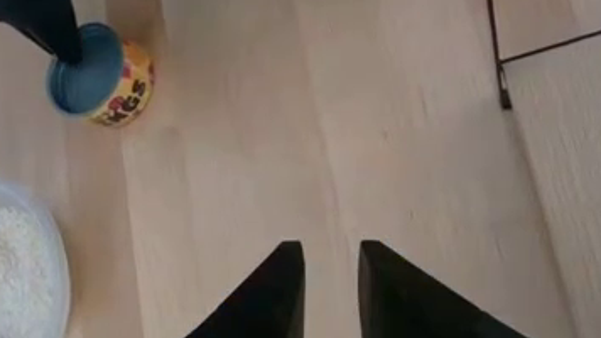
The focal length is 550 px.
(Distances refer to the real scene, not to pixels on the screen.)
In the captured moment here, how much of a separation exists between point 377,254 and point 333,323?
0.206m

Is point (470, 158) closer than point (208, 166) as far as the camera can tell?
Yes

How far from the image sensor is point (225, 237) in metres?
0.326

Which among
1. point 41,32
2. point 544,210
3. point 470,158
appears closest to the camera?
point 544,210

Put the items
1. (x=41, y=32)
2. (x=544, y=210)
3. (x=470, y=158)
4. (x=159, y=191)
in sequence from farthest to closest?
(x=159, y=191), (x=41, y=32), (x=470, y=158), (x=544, y=210)

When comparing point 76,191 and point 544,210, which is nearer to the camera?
point 544,210

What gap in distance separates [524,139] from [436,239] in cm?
7.3

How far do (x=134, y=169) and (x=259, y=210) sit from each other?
0.098 meters

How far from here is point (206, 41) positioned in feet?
1.172

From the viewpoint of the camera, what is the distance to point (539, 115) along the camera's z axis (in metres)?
0.233

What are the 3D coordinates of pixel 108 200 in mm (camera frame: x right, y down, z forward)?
(-129, 21, 362)

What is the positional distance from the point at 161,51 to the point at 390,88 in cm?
16.3

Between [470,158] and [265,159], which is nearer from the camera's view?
[470,158]

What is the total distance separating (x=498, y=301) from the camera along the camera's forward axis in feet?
0.873

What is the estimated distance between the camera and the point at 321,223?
12.05 inches

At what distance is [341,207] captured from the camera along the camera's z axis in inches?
11.94

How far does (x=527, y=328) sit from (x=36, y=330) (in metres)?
0.300

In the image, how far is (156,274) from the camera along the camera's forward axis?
339mm

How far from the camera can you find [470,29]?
296mm

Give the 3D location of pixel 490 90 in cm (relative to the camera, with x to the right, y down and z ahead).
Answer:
(9.8, -4.1, 28.6)

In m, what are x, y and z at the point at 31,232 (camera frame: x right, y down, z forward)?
(-0.181, 0.042, 0.358)

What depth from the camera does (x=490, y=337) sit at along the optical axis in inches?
2.68

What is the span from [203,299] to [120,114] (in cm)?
13.2
